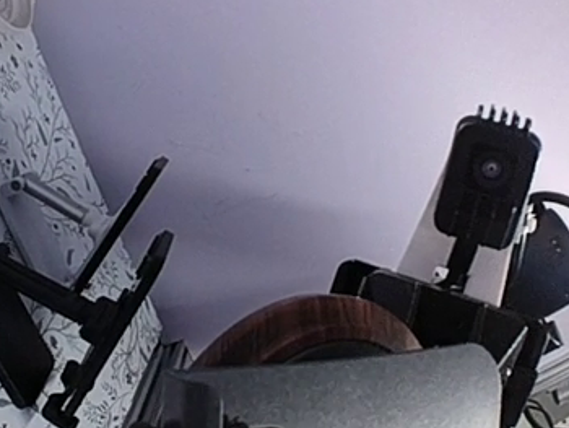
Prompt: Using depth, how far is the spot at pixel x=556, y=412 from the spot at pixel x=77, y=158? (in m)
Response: 0.848 m.

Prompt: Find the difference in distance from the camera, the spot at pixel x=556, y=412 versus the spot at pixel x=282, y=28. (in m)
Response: 0.118 m.

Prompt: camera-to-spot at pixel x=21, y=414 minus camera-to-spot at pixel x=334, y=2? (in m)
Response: -0.362 m.

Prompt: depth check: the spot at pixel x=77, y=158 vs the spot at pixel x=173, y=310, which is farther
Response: The spot at pixel x=173, y=310.

